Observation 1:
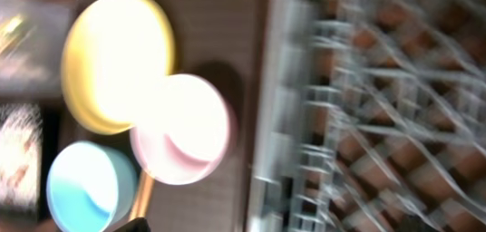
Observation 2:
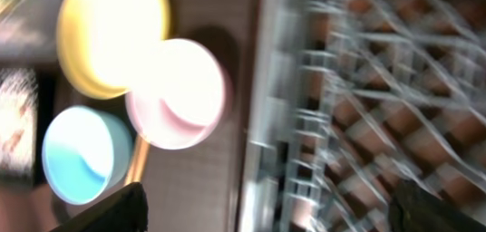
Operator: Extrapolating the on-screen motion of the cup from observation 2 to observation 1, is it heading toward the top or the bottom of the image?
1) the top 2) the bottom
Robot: 2) the bottom
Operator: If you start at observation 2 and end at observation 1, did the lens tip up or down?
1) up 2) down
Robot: 1) up
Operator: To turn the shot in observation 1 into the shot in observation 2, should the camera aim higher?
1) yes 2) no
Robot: 2) no
